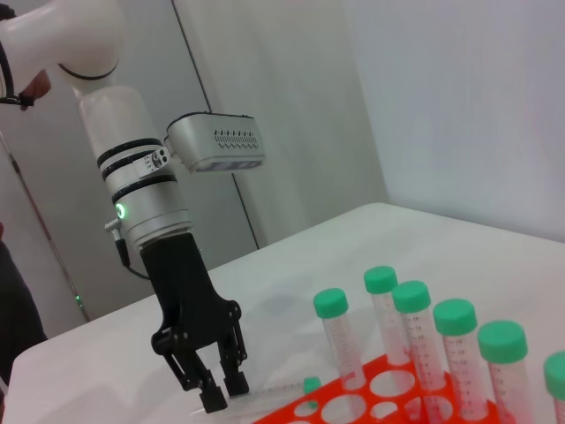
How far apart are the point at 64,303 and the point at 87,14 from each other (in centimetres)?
164.4

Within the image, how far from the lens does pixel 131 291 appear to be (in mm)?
1924

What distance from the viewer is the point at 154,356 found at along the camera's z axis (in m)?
0.605

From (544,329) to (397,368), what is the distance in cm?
20.8

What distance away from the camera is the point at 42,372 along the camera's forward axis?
25.33 inches

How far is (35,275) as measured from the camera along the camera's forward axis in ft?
5.972

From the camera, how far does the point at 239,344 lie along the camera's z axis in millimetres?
481

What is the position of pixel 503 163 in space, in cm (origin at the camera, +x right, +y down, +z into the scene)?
(25.2, -5.8, 62.9)

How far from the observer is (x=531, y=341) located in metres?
0.448

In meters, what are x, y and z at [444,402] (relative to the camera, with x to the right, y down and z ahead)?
(0.086, 0.103, 0.295)

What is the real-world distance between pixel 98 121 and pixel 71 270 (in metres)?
1.534

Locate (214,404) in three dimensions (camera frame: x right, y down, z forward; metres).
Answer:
(-0.063, 0.162, 0.457)

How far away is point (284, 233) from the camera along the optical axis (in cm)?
170.5

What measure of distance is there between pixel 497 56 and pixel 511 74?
26mm

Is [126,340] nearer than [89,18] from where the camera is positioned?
No

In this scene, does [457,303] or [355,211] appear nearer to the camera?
[457,303]

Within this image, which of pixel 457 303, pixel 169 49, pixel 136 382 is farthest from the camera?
pixel 169 49

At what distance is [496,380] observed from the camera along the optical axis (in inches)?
9.68

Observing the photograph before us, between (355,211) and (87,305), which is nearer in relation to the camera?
(355,211)

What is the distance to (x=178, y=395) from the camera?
51.4 centimetres

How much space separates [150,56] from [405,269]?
1357 mm

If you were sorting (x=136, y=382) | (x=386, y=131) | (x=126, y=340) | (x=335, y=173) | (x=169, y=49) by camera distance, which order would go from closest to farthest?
(x=136, y=382) < (x=126, y=340) < (x=386, y=131) < (x=335, y=173) < (x=169, y=49)

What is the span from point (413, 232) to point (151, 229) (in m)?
0.427
